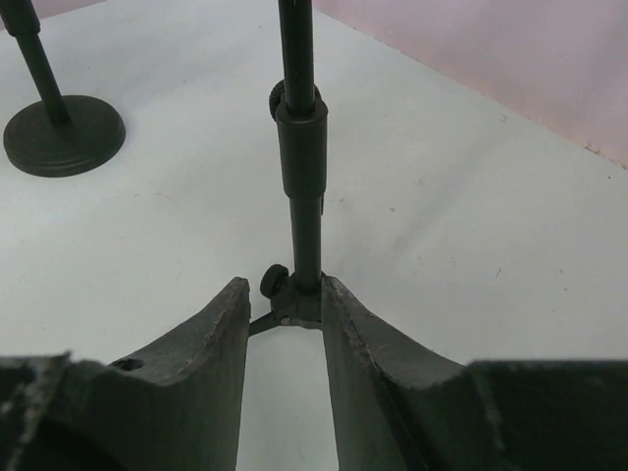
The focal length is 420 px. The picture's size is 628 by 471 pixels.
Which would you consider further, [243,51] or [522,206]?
[243,51]

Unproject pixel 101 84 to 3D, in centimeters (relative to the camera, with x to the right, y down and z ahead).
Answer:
(-24.2, -17.1, 46.3)

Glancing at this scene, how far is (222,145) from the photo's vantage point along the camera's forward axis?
1.390 ft

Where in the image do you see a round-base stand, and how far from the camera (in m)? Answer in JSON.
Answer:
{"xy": [63, 135], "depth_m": 0.381}

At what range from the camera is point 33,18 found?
31.5cm

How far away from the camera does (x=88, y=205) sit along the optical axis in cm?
35.6

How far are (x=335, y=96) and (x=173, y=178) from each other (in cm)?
22.2

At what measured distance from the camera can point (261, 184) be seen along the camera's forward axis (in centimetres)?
39.7

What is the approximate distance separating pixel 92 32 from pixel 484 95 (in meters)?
0.508

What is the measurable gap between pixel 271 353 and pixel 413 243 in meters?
0.160

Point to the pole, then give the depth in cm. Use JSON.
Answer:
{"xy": [301, 157], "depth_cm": 16.1}

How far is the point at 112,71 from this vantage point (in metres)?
0.481

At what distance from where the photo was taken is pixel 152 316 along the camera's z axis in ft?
0.987

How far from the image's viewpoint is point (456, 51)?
56.1 centimetres

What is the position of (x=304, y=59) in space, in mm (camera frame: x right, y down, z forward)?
(-3, -60, 144)

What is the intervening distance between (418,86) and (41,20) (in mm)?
500

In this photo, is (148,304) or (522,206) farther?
(522,206)

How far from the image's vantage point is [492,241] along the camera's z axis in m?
0.390

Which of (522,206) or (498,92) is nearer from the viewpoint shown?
(522,206)
